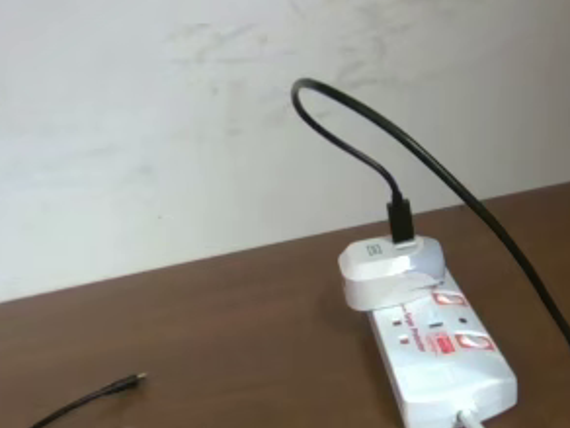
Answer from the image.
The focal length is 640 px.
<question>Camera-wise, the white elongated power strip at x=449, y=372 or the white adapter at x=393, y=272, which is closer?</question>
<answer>That's the white elongated power strip.</answer>
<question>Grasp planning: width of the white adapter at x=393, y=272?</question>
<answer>Something like 4.6cm.</answer>
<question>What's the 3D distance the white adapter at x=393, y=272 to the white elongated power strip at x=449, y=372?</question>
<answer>roughly 8.9cm</answer>
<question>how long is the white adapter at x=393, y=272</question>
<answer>Probably 6.9cm.</answer>
